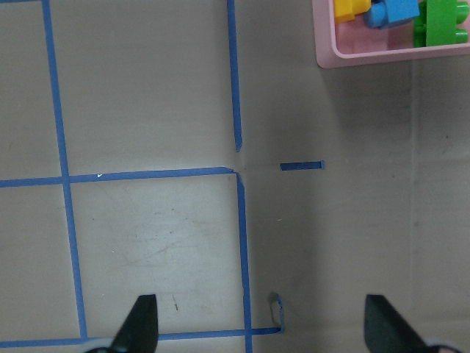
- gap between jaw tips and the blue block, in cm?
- about 40.0 cm
